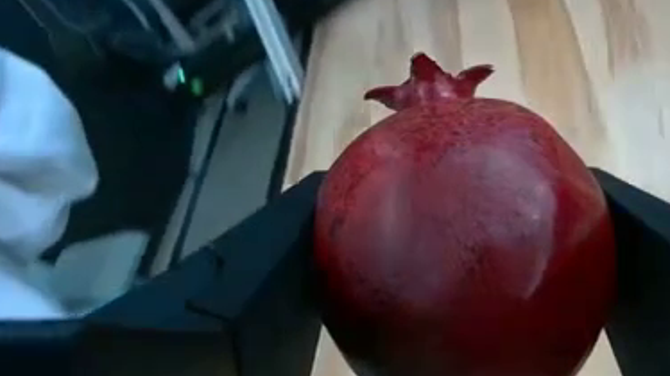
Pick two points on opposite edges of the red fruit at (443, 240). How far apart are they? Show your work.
Real size ≈ 4.4 cm
Edge pixels: (350, 147), (574, 371)
Size in the image = √((574 − 350)² + (371 − 147)²) = 317 px
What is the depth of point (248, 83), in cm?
69.6
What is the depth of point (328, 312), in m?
0.082
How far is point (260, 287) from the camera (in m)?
0.065
